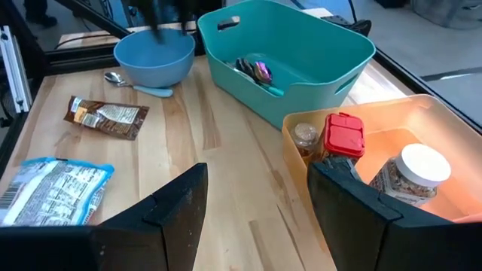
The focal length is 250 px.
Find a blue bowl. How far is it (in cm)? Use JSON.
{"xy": [168, 56], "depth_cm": 52.2}
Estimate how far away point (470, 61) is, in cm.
215.2
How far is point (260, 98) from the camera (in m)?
0.408
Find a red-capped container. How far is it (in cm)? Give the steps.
Position in the image: (342, 140)
Edges: (321, 136), (364, 139)
Apparent span = √((364 - 321)² + (139 - 136)²) = 43 px
True span ≈ 5.0 cm
Distance = focal length · true span / apparent span = 250 · 5.0 / 43 = 29.1 cm
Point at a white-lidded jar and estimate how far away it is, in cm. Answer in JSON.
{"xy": [416, 172], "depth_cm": 23.6}
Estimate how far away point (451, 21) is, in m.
2.600
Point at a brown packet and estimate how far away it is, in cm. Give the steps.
Position in the image: (116, 119)
Edges: (67, 112), (141, 123)
Apparent span = √((141 - 67)² + (123 - 112)²) = 75 px
True span ≈ 11.9 cm
Distance = focal length · true span / apparent span = 250 · 11.9 / 75 = 39.7 cm
